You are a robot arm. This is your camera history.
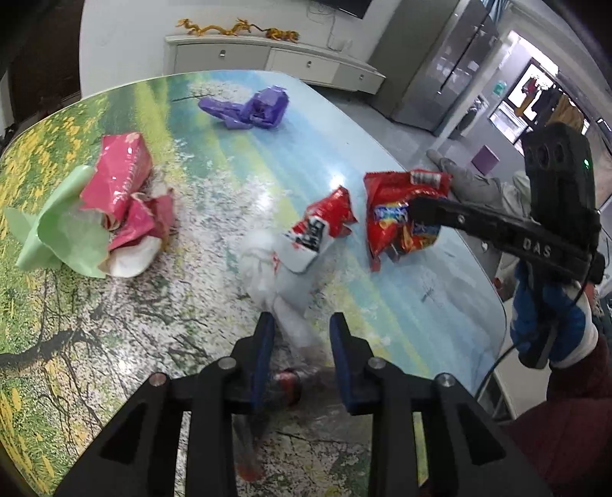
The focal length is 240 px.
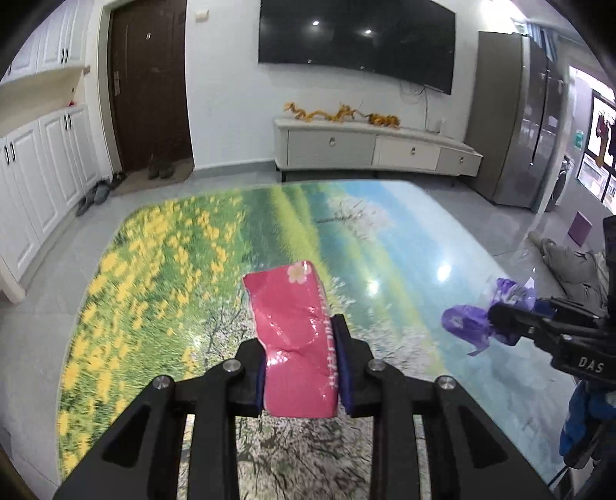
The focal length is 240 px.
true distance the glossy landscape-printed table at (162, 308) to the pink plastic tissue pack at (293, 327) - 182 millimeters.
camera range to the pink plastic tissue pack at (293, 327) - 98 millimeters.
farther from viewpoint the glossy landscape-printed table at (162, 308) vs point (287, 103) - Point (287, 103).
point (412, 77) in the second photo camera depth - 1284 millimeters.
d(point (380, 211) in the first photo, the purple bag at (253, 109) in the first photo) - 171 millimeters.
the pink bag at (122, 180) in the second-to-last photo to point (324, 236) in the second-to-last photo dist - 138 millimeters.
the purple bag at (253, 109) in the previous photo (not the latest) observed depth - 211 millimeters.
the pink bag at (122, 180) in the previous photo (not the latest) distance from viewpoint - 117 millimeters.
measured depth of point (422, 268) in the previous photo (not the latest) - 203 millimeters.
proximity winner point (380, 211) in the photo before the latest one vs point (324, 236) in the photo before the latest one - Point (324, 236) in the photo before the latest one.
